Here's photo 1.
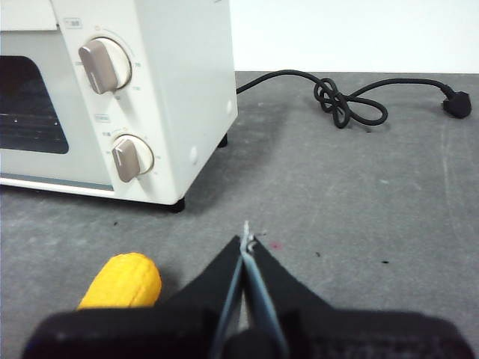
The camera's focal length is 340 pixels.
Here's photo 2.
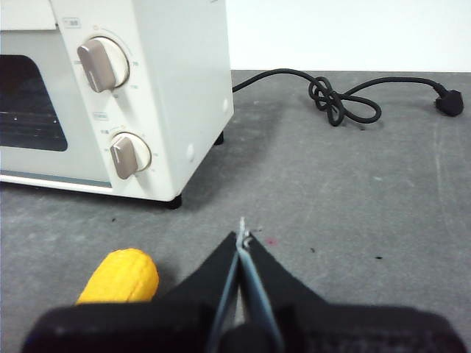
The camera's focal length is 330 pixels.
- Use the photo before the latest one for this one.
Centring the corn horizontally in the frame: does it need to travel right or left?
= right
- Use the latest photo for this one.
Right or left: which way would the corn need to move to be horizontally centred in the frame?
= right
